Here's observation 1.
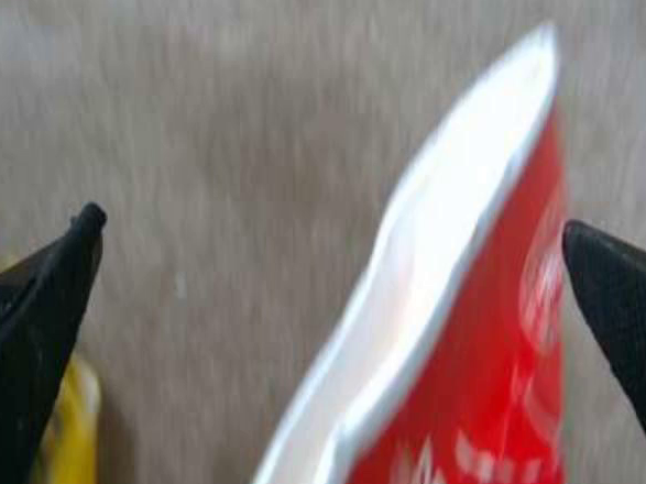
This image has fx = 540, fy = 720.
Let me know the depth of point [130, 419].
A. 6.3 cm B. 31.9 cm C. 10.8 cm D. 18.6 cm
D
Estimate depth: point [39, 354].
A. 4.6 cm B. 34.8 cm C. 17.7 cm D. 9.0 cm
D
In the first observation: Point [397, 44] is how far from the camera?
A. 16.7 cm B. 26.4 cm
B
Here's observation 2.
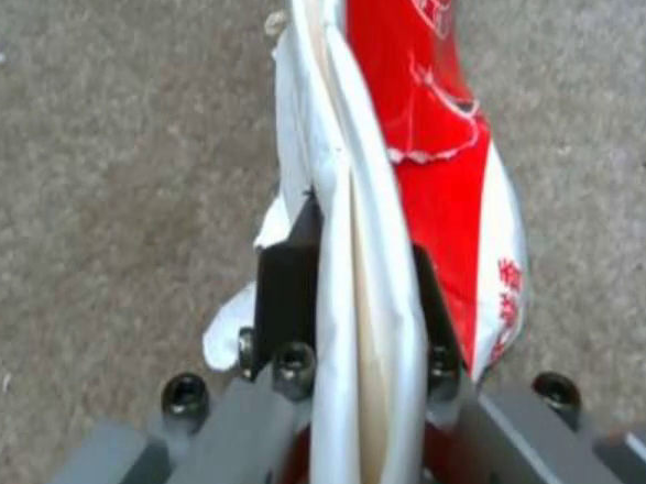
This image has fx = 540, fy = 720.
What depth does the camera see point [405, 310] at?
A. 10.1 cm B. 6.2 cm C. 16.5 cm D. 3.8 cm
A
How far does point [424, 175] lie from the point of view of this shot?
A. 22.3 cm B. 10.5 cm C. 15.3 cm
C
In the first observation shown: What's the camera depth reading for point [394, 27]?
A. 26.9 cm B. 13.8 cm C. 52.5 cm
A
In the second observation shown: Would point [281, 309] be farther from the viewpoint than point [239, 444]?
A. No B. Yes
B
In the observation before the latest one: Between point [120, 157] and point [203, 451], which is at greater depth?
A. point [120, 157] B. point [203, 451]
A
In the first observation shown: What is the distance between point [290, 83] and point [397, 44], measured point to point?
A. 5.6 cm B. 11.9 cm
A
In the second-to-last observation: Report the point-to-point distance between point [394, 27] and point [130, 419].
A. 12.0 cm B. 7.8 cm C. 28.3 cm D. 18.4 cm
D
